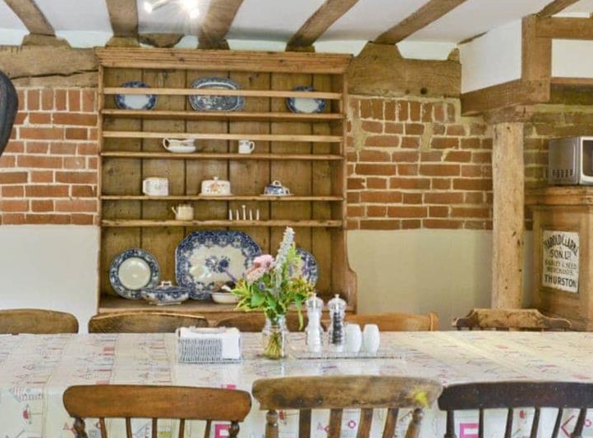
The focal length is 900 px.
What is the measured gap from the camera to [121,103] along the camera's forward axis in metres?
4.99

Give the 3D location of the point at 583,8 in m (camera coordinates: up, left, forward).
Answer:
(1.01, -1.38, 4.27)

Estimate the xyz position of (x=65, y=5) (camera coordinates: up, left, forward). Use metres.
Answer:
(1.02, 1.10, 4.31)

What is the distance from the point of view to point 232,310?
4.61 m

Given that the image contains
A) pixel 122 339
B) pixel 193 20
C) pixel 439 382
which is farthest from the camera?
pixel 193 20

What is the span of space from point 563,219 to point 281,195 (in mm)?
1559

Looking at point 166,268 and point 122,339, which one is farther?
point 166,268

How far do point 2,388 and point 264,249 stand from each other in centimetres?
279

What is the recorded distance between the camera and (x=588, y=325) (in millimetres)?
4586

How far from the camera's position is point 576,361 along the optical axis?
9.56 feet

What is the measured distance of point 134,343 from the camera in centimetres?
324

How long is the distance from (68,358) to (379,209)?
2.67 meters

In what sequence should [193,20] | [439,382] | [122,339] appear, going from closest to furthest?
[439,382], [122,339], [193,20]

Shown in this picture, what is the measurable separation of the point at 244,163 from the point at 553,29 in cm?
186

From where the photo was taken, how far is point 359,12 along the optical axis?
4.39m

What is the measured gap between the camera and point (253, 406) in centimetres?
241

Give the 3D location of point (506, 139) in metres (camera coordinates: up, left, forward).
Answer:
(0.43, -1.15, 4.86)

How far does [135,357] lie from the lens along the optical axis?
2958mm

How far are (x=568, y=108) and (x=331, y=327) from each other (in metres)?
3.06

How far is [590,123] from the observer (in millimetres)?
5511

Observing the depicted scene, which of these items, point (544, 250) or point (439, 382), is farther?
point (544, 250)

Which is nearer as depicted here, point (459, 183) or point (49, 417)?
point (49, 417)

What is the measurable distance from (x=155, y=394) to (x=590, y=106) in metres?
4.19
